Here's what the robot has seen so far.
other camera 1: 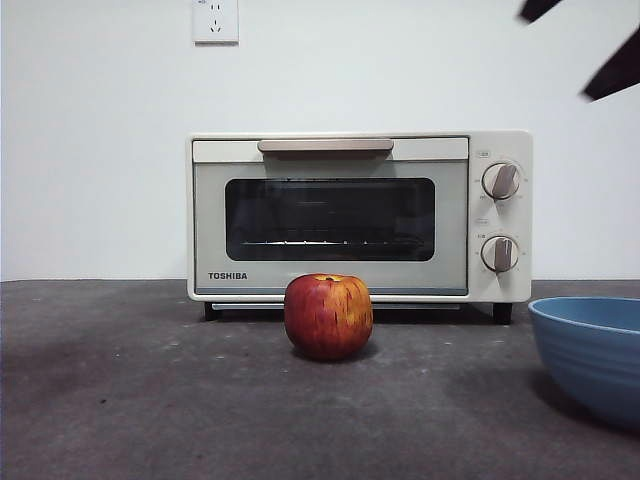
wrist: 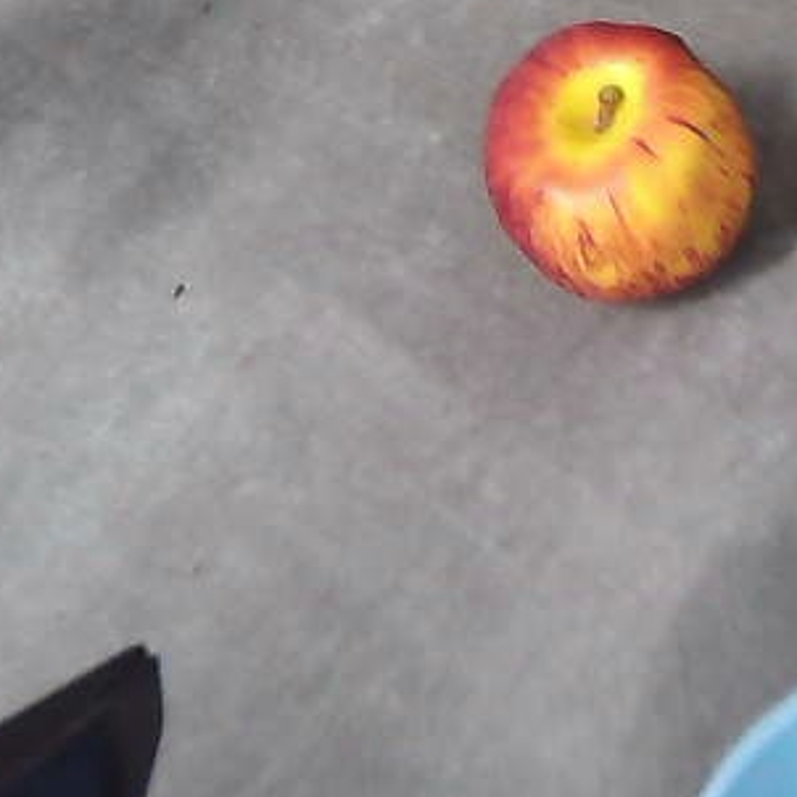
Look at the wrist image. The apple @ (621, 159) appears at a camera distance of 30.8cm.
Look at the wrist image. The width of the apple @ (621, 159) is 7.9cm.
